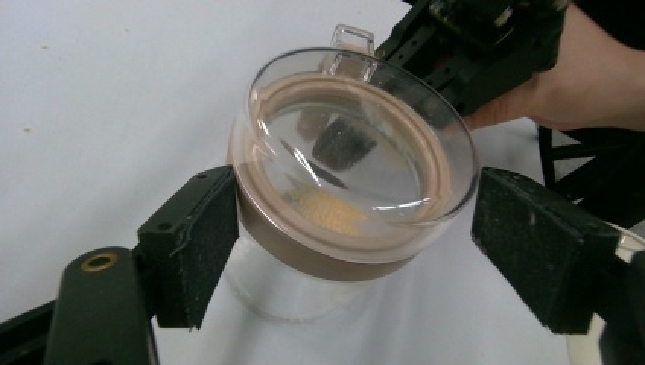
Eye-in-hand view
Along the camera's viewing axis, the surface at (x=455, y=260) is 21.5 cm out.
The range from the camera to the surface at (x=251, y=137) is 8.7 cm.
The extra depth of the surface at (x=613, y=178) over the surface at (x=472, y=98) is 21.9 cm.
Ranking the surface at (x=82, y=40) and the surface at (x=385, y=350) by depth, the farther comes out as the surface at (x=82, y=40).
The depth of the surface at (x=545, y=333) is 20.5 cm.
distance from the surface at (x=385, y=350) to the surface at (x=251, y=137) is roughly 14.1 cm
